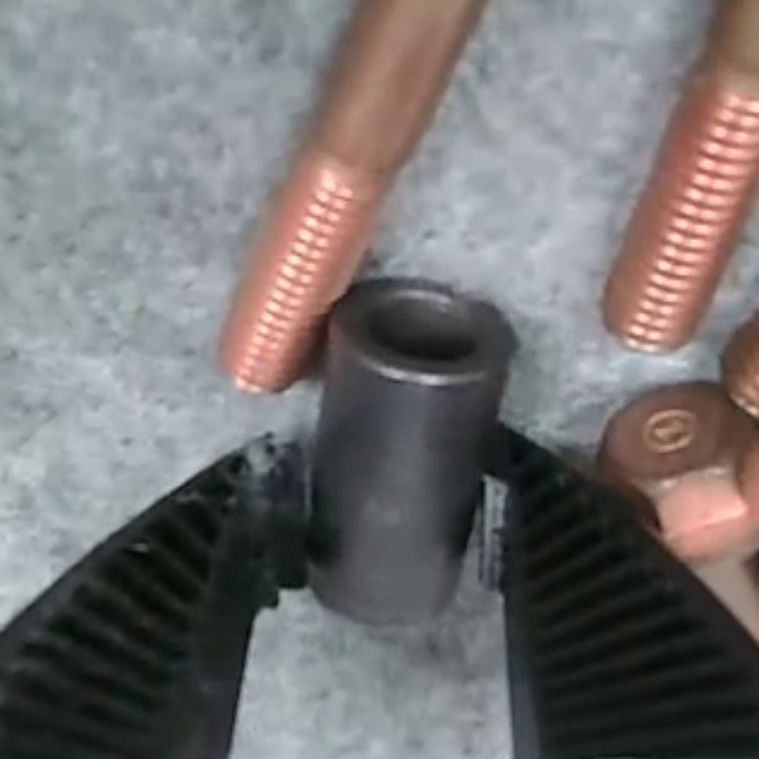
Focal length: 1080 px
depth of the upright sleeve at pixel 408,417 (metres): 0.12
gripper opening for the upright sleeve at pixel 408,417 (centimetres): 2
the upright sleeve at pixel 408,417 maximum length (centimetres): 4
